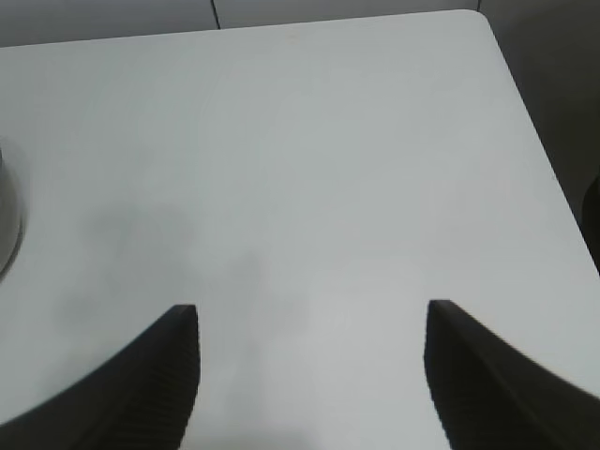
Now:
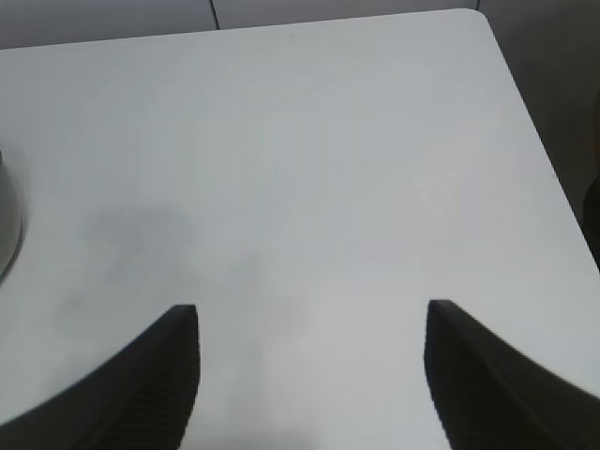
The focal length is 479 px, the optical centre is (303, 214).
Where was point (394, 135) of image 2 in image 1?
[394, 135]
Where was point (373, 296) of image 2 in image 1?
[372, 296]
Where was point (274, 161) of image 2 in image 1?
[274, 161]
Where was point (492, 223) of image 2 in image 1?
[492, 224]
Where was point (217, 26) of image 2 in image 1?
[218, 25]
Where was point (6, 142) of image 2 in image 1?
[5, 141]
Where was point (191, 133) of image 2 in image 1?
[191, 132]
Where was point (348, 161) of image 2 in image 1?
[348, 161]
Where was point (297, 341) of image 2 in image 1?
[297, 341]
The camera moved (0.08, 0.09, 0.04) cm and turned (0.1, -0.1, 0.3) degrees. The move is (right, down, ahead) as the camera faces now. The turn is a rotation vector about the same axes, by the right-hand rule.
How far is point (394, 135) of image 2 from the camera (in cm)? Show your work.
In image 1: (394, 135)
Lens distortion: small
Corrected for the turn = (394, 135) rotated by (-0.1, 0.1, -0.3) degrees = (394, 135)
Shift in x = 394 − 394 = 0 px, too small to triangulate
Depth ≈ 47.6 cm
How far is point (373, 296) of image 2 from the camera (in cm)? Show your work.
In image 1: (372, 296)
Lens distortion: small
Corrected for the turn = (372, 296) rotated by (-0.1, 0.1, -0.3) degrees = (373, 297)
Shift in y = 297 − 296 = 1 px, too small to triangulate
Depth ≈ 37.5 cm
